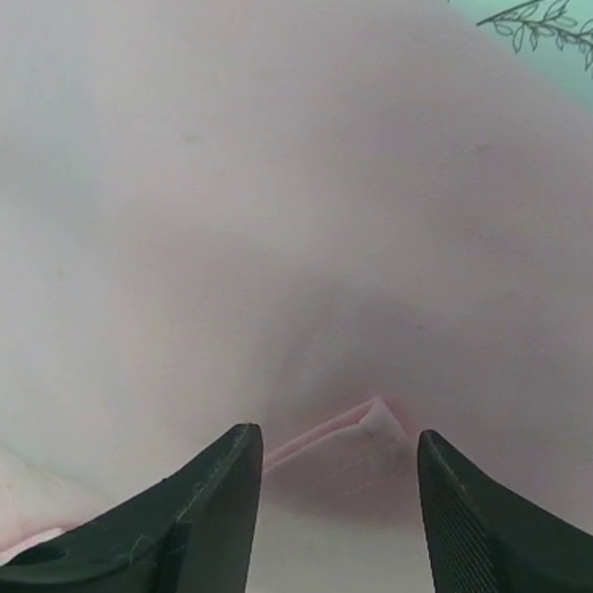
To grasp the pink cloth near <163, 214>, the jaws have to slide left.
From where the picture was taken, the pink cloth near <163, 214> is about 18.5 centimetres away.
